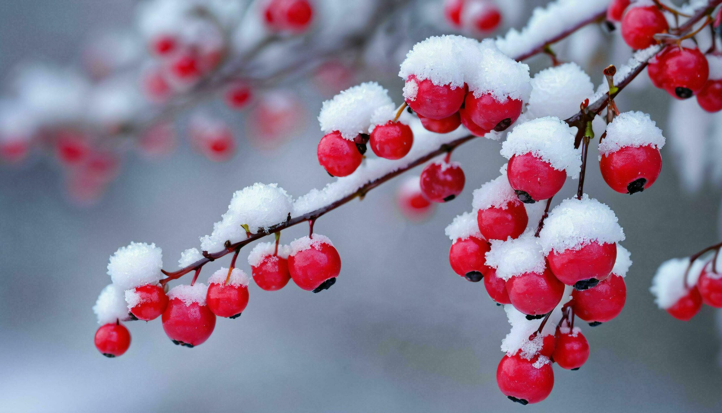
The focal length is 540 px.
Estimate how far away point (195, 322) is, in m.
0.091
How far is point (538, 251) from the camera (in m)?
0.078
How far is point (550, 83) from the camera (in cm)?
9.4
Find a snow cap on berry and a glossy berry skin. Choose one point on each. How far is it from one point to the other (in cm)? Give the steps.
Snow cap on berry: pixel (579, 225), depth ≈ 7.2 cm
Glossy berry skin: pixel (583, 262), depth ≈ 7.1 cm
Offset across the image ≈ 0.5 cm
Depth offset = 7.2 - 7.1 = 0.1 cm
Straight-line distance = √(offset across the image² + depth offset²) = √(0.5² + 0.1²) = 0.5 cm
